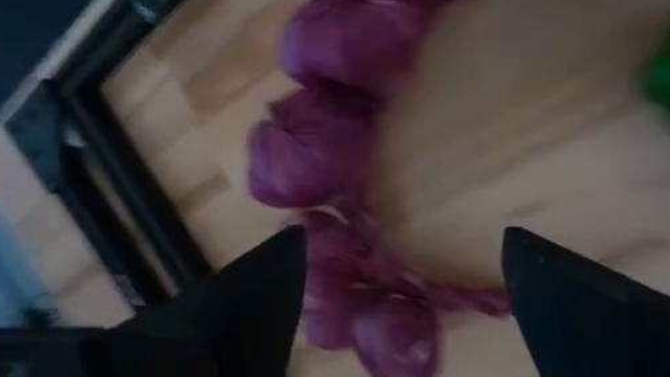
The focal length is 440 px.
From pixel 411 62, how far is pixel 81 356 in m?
0.147

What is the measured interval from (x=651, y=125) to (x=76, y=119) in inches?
13.24

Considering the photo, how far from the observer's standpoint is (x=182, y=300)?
0.071 m

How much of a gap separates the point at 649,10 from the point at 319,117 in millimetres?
149

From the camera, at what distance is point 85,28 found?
291 millimetres

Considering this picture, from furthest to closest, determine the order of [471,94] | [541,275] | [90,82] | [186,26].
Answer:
[90,82], [186,26], [471,94], [541,275]

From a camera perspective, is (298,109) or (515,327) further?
(515,327)

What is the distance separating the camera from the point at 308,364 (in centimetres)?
31.3

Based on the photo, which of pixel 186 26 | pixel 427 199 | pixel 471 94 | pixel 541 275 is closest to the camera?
pixel 541 275

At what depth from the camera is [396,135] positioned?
0.774ft

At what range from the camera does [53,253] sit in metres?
0.383

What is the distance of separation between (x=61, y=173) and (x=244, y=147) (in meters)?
0.136

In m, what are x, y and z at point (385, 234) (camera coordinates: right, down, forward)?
(0.030, 0.027, 0.257)

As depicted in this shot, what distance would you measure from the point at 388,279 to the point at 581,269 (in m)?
0.158

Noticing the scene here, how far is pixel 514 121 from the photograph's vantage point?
209 millimetres

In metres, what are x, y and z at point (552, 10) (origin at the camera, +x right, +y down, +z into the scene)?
(0.099, -0.081, 0.187)

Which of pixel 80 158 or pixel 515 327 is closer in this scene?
pixel 515 327

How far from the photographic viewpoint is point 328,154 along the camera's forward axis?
0.180 meters

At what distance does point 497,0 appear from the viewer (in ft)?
0.641

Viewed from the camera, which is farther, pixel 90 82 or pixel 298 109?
pixel 90 82

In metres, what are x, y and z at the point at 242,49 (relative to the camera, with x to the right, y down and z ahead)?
(-0.054, -0.082, 0.259)

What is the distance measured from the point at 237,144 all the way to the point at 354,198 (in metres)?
0.099

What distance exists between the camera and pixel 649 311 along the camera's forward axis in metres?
0.061
